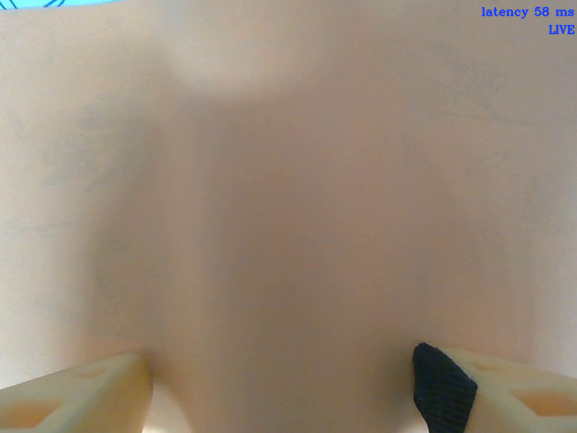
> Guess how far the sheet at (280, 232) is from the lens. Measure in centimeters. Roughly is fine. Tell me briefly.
Approximately 9 centimeters.
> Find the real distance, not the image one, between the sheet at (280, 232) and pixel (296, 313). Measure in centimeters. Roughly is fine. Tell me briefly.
Roughly 2 centimeters in a straight line.
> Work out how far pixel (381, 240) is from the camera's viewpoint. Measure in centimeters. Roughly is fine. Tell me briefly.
Around 9 centimeters.
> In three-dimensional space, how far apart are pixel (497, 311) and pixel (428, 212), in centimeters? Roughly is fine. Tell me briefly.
About 3 centimeters apart.
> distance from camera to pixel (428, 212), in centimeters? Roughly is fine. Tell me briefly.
Close to 9 centimeters.
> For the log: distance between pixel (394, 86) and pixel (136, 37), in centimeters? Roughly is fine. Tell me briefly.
Somewhere around 6 centimeters.
